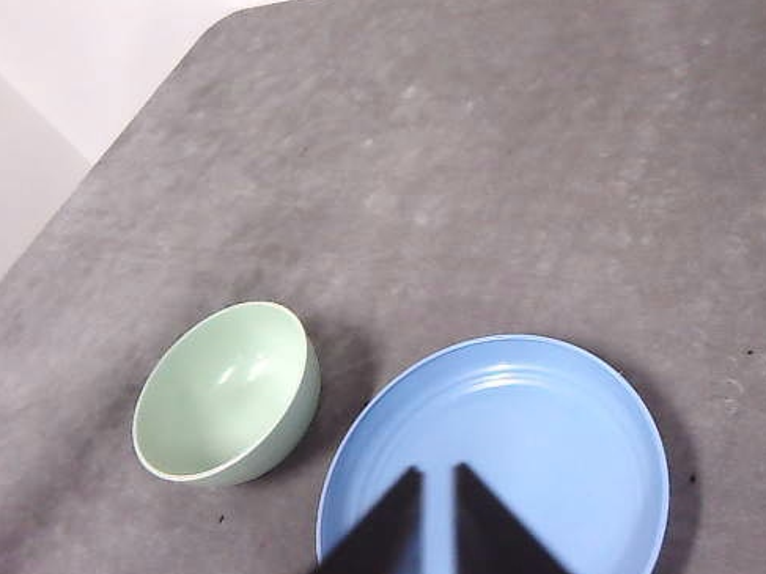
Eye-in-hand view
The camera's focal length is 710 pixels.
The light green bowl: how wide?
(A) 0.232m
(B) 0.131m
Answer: (B) 0.131m
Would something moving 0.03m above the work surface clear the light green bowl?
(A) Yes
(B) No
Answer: (B) No
